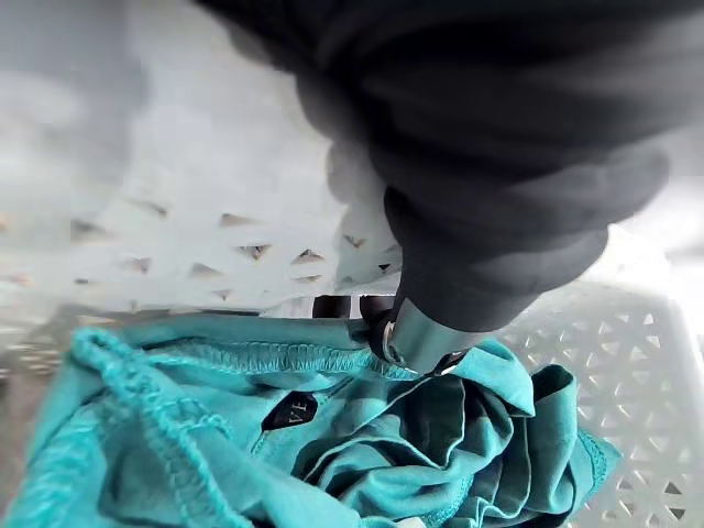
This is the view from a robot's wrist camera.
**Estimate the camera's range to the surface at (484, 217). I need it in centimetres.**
6.0

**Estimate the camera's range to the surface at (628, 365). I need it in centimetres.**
16.6

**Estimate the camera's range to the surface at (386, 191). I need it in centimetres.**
7.4

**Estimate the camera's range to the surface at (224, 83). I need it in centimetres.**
5.8

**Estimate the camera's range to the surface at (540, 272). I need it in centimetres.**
7.2

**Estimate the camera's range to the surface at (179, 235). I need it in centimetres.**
8.0

